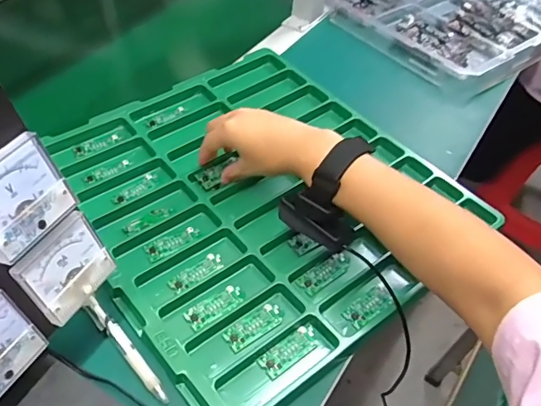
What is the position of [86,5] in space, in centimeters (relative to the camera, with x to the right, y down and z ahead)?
(-51.8, -54.4, 136.7)

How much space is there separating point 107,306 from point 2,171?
7.07 inches

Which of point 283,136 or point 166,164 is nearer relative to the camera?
point 283,136

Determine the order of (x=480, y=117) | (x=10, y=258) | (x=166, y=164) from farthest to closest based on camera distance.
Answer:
1. (x=480, y=117)
2. (x=166, y=164)
3. (x=10, y=258)

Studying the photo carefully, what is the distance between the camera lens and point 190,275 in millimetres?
453

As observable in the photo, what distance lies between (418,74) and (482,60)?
111 mm

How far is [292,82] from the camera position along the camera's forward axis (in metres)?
0.676

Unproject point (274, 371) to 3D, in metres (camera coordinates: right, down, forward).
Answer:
(0.003, 0.144, 0.393)

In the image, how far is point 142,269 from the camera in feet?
1.496

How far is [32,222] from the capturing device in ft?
0.975

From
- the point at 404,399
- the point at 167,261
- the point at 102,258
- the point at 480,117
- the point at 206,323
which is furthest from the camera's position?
the point at 404,399

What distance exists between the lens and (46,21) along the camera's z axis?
1388 mm

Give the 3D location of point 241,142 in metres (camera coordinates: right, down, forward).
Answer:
(-0.030, -0.057, 0.471)

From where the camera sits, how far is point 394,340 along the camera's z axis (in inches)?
45.82

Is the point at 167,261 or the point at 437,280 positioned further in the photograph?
the point at 167,261

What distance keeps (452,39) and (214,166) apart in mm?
459

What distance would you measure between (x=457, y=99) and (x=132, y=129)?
0.442 m

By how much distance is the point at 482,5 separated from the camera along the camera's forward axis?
860mm

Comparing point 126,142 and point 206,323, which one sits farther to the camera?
point 126,142

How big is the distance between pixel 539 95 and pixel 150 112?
92.5cm

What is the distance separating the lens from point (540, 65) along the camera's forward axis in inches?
44.00

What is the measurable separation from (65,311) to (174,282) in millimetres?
130

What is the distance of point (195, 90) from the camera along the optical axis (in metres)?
0.645
